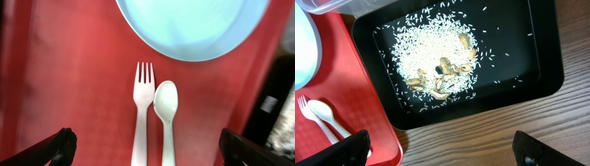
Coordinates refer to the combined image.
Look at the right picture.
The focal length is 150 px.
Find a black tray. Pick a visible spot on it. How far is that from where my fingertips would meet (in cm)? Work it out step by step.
Where the fingertips would meet: at (440, 137), depth: about 9.5 cm
Black tray: at (535, 59), depth: about 23.6 cm
Ahead = object depth - fingertip depth = 23.6 - 9.5 = 14.1 cm
Right of the fingertips: about 14.9 cm
Down from the fingertips: about -7.1 cm
Distance = sqrt(ahead^2 + right^2 + down^2) = sqrt(14.1^2 + 14.9^2 + (-7.1)^2) = 21.7 cm
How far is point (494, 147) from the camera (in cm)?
28.6
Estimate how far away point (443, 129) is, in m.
0.287
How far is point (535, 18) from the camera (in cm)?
21.5
